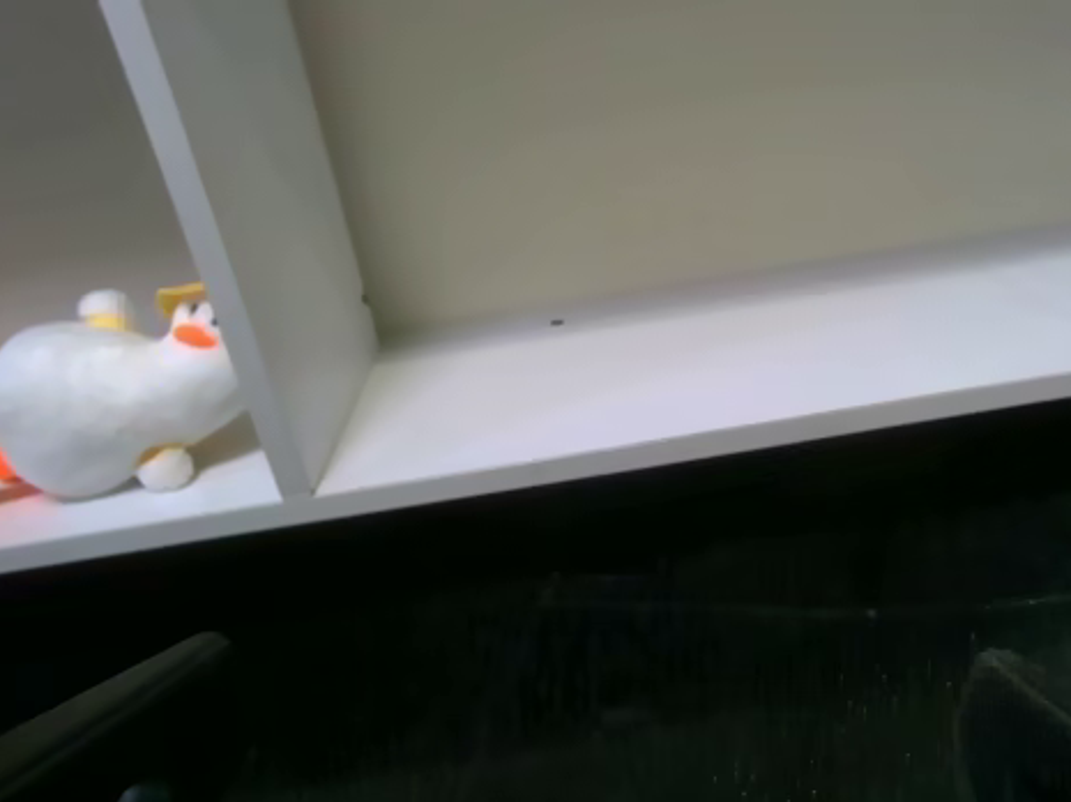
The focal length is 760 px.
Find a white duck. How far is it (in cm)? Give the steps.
Pixel: (102, 402)
Edges: (38, 326), (65, 497)
Size in the image = √((65 - 38)² + (497 - 326)²) = 173 px
True size ≈ 7.1 cm
Depth = focal length · true size / size in the image = 760 · 7.1 / 173 = 31.2 cm
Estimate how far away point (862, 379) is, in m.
0.331
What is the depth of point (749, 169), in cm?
43.5
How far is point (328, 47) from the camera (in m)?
0.378
